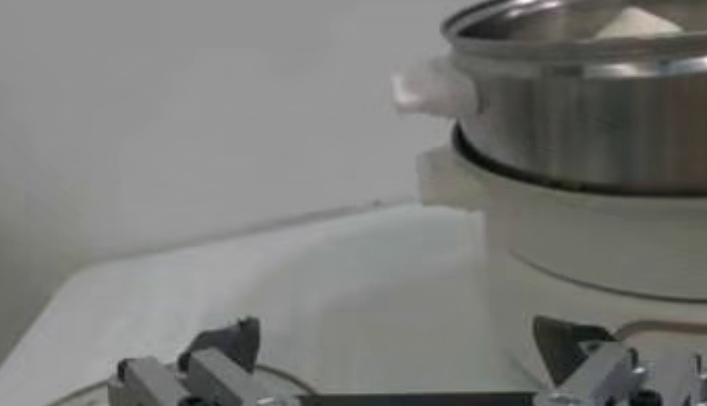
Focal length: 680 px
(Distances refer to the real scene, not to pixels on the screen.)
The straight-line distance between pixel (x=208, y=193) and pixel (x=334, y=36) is 21.9 cm.
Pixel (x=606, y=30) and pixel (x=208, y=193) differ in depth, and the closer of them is pixel (x=606, y=30).
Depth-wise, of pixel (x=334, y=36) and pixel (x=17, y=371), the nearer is pixel (x=17, y=371).
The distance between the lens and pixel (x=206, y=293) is 64.9 cm.
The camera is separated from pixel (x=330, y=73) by 70.3 cm.
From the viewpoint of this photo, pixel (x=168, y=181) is 73.8 cm away.
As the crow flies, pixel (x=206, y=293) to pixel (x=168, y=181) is 15.3 cm.
